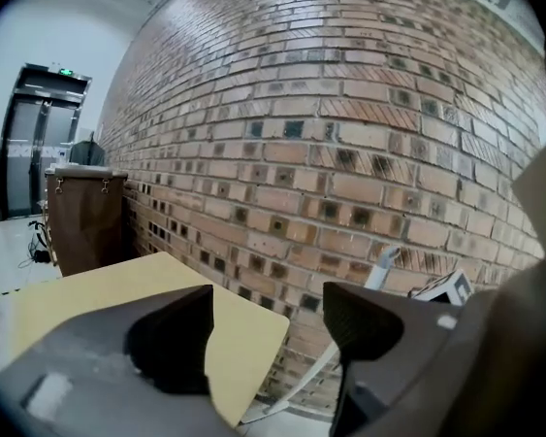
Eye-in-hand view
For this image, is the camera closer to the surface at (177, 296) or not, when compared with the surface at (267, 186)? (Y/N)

Y

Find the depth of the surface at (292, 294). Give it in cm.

About 37.0 centimeters

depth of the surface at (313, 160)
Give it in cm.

About 31.2 centimeters

